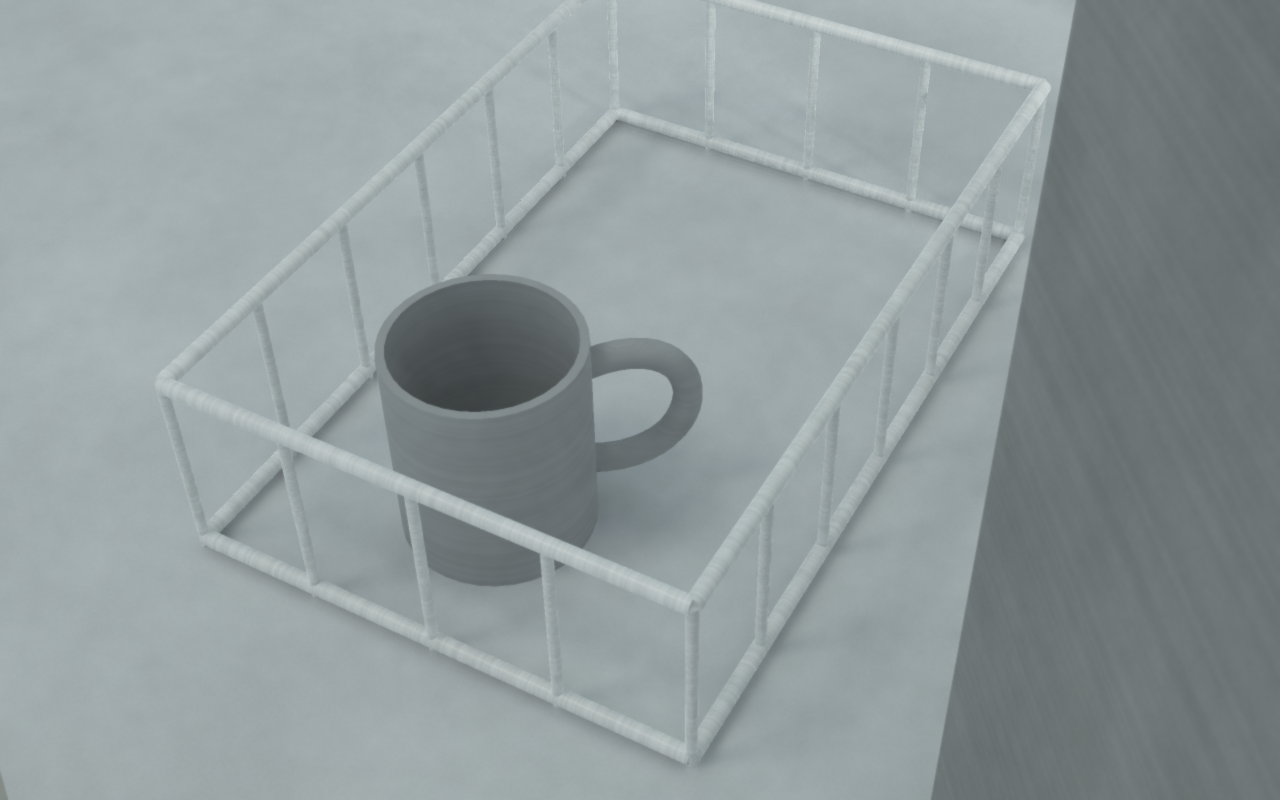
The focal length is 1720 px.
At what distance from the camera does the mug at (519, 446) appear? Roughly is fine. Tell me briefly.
Estimated at 52 cm.
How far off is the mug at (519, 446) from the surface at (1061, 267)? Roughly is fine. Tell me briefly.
Somewhere around 24 cm.
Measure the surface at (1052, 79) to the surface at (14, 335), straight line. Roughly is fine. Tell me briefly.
Looks like 45 cm.
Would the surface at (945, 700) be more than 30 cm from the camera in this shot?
yes
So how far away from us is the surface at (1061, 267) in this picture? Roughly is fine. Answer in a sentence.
It's roughly 31 cm from the lens.
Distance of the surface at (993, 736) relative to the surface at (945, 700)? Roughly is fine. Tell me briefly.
Close to 14 cm.
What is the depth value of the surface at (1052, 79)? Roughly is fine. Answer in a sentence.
The depth is 77 cm.
